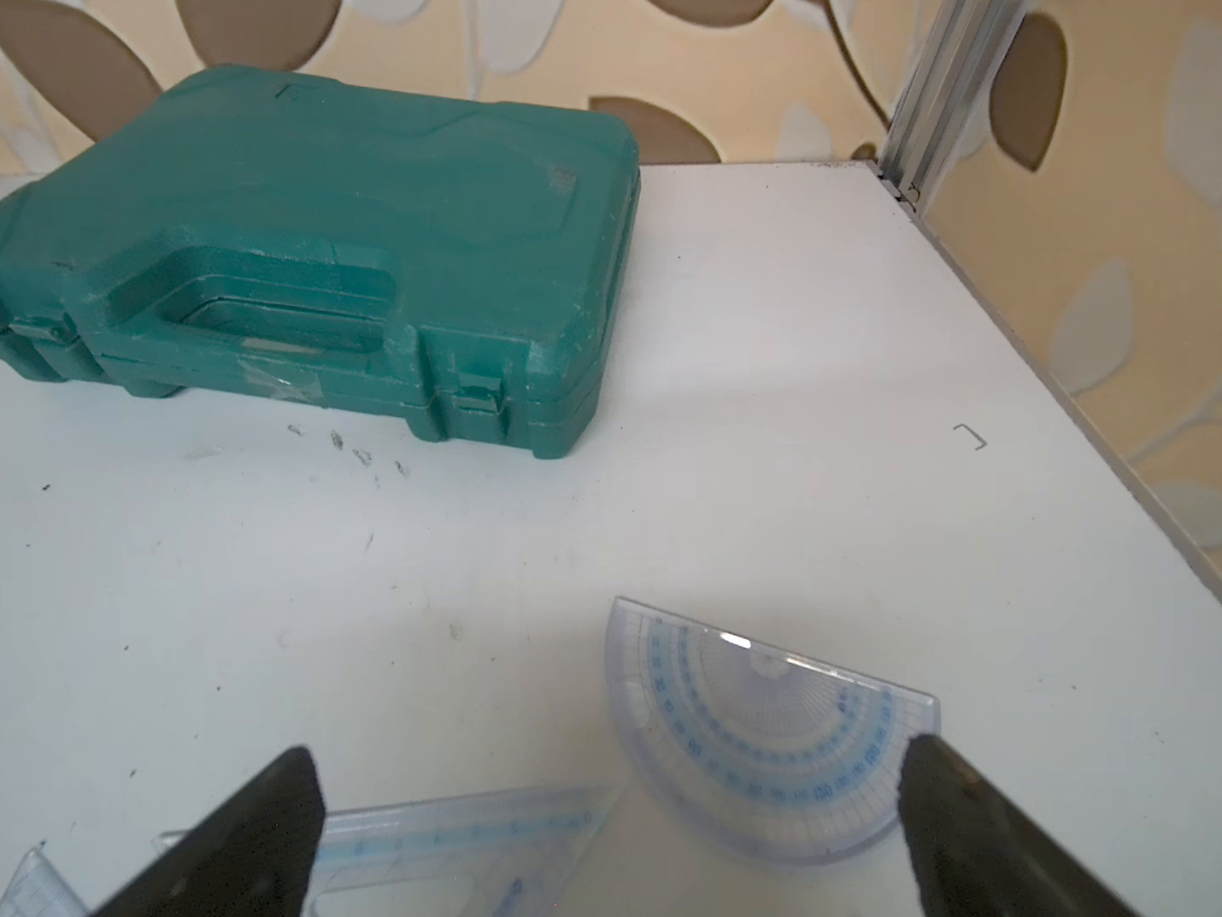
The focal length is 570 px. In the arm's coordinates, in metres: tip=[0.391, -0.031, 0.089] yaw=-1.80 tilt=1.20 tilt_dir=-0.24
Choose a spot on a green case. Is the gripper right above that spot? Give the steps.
Green case: pixel (309, 238)
Going straight down, the gripper lands at: (590, 869)
Error right in the picture ≈ -0.120 m
Error up in the picture ≈ 0.190 m
Picture right, in the arm's axes = (cos(yaw), sin(yaw)) = (cos(-1.80), sin(-1.80)) = (-0.227, -0.974)
Picture up, in the arm's axes = (-sin(yaw), cos(yaw)) = (0.974, -0.227)
Move = error right × picture right + error up × picture up = -0.120 × (-0.227, -0.974) + 0.190 × (0.974, -0.227) = (0.212, 0.074) m
Goal = tip + move = (0.391, -0.031) + (0.212, 0.074) = (0.603, 0.043) m
Distance to move = √(0.212² + 0.074²) = 0.225 m
Lined up (within 0.02 m)? 0.225 ≥ 0.02, so no
